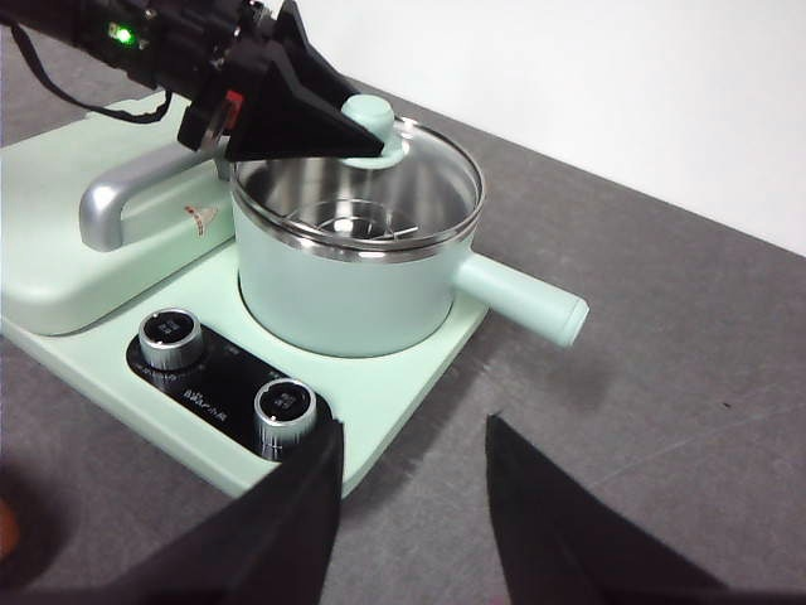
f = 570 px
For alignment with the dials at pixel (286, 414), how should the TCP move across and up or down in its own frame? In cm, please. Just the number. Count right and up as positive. [-6.8, -9.4]
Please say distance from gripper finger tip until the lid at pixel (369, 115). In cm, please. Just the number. 24.0
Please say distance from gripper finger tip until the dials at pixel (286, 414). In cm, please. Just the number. 19.4
